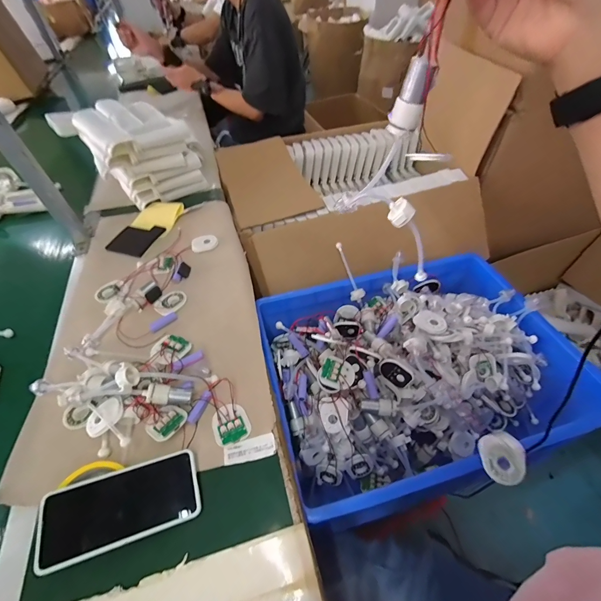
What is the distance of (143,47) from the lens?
4.144ft

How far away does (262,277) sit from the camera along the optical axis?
768mm

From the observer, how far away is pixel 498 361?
1.921 ft

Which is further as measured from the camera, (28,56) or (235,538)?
(28,56)

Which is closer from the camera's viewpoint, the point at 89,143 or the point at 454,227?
the point at 89,143

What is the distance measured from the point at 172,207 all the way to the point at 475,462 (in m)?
0.795

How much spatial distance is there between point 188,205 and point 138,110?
0.348 m

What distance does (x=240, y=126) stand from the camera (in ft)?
4.505

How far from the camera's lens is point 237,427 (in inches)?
16.85

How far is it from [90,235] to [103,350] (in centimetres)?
36.6

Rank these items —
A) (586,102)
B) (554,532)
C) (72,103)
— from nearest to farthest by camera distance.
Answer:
(586,102)
(554,532)
(72,103)

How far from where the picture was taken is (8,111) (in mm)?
1393

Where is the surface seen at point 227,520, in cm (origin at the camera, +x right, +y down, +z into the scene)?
(-9.3, 28.3, 39.0)

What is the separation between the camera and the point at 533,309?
57.4 centimetres

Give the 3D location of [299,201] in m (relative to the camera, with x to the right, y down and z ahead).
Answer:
(-0.001, -0.295, 0.968)

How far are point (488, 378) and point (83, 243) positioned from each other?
89.5 cm

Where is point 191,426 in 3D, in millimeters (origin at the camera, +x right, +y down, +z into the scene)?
(-154, 181, 442)

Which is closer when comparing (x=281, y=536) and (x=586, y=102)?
(x=586, y=102)

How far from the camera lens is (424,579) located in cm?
43.8

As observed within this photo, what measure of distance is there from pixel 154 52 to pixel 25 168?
0.958 metres

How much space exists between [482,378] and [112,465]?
62.3 cm

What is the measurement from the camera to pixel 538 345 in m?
0.572

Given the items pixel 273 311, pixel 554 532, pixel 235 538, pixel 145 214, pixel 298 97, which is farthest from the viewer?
pixel 298 97
